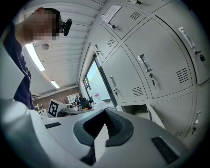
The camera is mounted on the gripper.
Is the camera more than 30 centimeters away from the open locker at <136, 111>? yes
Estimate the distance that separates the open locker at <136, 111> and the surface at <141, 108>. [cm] roughly 8.2 centimeters
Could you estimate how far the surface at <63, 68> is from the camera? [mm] roughly 2016 millimeters
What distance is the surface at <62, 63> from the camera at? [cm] roughly 168.0 centimeters
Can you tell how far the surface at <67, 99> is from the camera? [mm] roughly 3452 millimeters
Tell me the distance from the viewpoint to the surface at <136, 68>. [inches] roughly 10.8 inches
